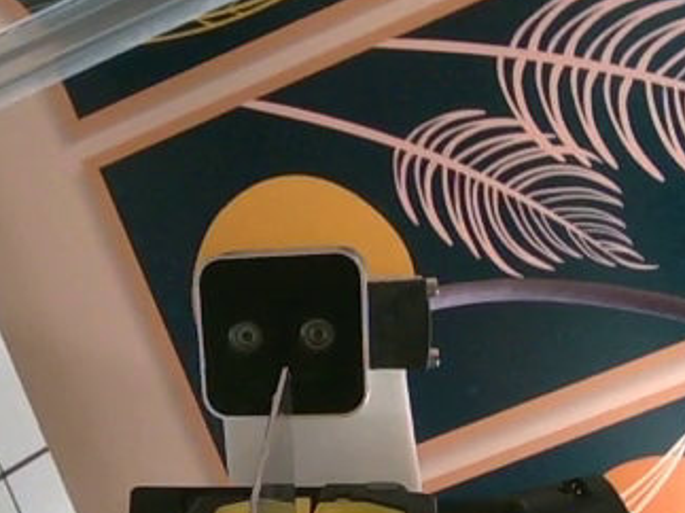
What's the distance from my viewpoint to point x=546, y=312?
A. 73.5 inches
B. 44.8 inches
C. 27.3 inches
C
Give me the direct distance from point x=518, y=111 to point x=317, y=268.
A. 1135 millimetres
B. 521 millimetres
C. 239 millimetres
B
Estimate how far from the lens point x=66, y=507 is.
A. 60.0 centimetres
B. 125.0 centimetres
A
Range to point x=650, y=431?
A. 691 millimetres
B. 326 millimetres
A
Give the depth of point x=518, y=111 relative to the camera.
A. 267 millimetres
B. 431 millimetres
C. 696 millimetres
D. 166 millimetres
C
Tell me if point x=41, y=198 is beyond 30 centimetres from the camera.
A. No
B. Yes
B
